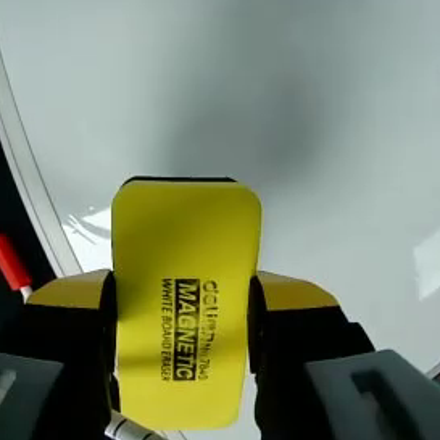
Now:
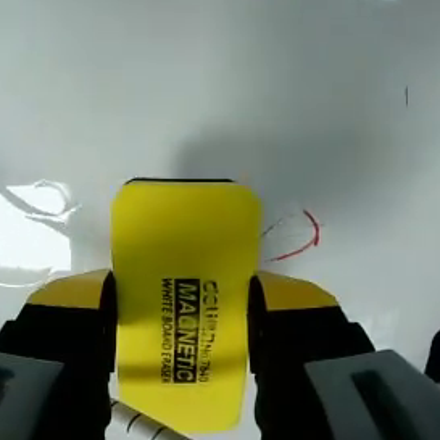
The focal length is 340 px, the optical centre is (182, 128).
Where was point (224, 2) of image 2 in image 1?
out of view
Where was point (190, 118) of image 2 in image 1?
[412, 9]
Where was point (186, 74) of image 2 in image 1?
out of view
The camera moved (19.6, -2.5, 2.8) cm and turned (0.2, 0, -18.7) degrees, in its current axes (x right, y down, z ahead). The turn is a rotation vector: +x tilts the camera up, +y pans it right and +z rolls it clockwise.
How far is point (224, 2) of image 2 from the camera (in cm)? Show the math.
In image 1: out of view, so can't triangulate
Estimated depth ≈ 18.4 cm
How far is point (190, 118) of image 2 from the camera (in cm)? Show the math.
In image 1: (412, 9)
Lens distortion: too large to triangulate
Estimated depth ≈ 18.1 cm
